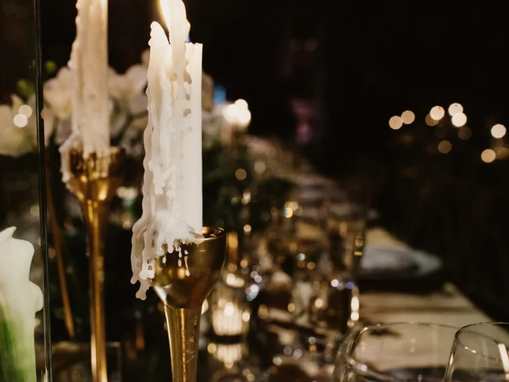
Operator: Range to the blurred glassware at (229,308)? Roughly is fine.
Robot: The blurred glassware at (229,308) has a depth from the camera of 92cm.
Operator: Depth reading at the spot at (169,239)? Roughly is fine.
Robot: The depth of the spot at (169,239) is 46cm.
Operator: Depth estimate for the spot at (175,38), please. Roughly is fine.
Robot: The distance between the camera and the spot at (175,38) comes out to 47cm.
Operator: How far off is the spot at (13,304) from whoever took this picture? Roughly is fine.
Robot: The range from the camera to the spot at (13,304) is 49cm.
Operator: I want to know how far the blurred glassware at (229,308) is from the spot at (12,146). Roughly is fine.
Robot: The real-world distance between the blurred glassware at (229,308) and the spot at (12,146) is approximately 47cm.
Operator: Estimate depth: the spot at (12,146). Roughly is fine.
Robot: The estimated depth of the spot at (12,146) from the camera is 50cm.
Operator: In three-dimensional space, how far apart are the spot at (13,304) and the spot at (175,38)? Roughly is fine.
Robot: The real-world distance between the spot at (13,304) and the spot at (175,38) is approximately 19cm.
